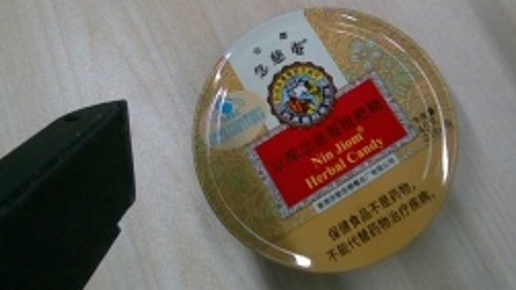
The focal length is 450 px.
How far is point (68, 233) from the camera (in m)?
0.07
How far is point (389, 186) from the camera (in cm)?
11.3
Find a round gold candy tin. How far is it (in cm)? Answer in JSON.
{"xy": [323, 147], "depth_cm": 11.6}
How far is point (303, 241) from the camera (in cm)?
11.1
